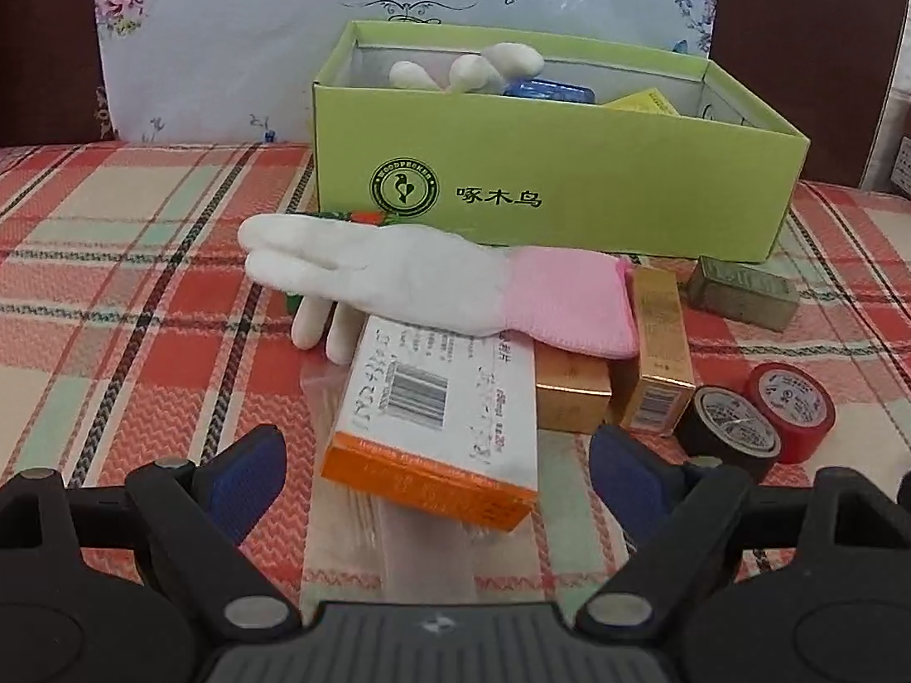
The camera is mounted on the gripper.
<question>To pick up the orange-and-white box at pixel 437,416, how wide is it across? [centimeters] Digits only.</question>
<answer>6.6</answer>
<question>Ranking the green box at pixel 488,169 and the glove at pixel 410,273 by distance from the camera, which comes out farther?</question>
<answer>green box</answer>
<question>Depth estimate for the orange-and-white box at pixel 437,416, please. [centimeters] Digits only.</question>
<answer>19.3</answer>
